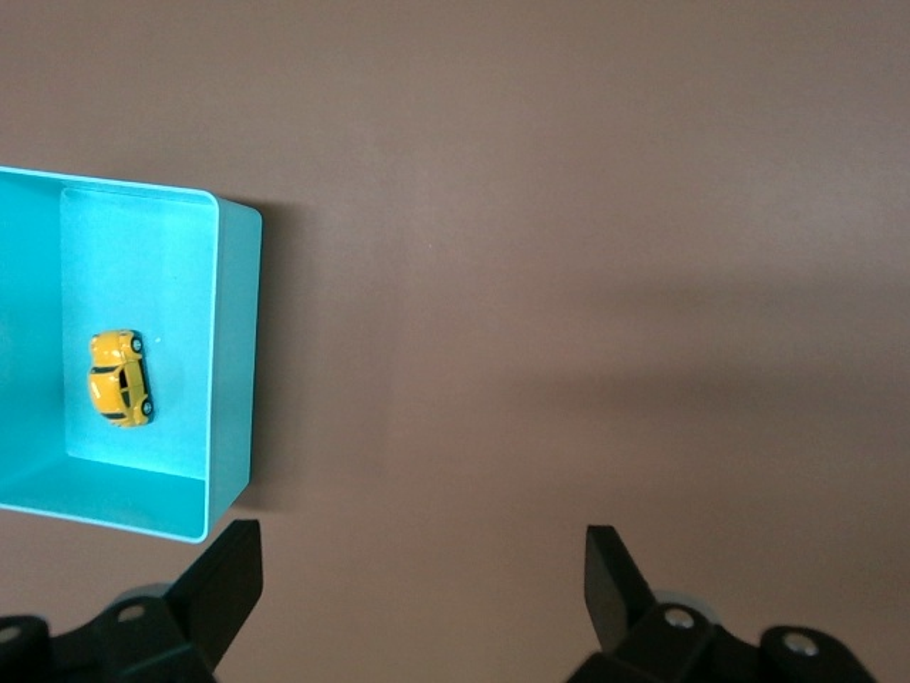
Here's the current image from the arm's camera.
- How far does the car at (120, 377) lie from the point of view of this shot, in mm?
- 566mm
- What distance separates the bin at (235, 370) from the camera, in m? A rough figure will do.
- 0.53m
